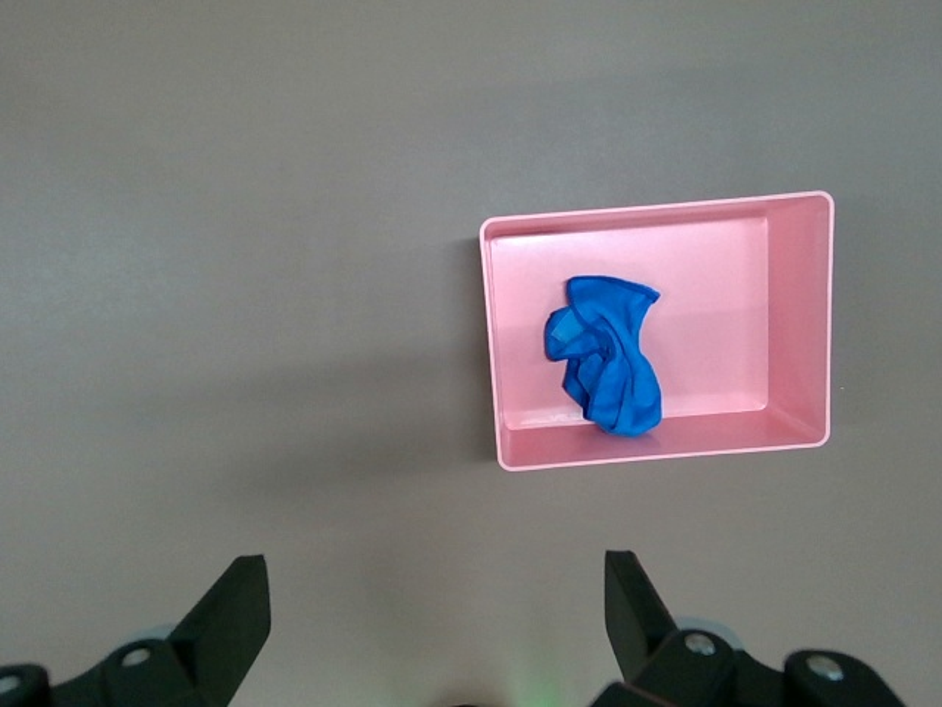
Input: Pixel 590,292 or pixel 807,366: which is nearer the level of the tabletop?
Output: pixel 590,292
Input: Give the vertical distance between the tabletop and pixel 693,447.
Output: 0.071 meters
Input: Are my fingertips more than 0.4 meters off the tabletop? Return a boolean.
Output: true
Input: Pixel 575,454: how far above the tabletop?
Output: 0.071 meters
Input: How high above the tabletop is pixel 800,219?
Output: 0.051 meters
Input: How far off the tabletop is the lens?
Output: 0.625 meters
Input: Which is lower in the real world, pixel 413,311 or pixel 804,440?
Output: pixel 413,311
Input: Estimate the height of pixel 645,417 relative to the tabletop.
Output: 0.052 meters
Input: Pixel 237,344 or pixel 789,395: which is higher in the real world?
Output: pixel 789,395
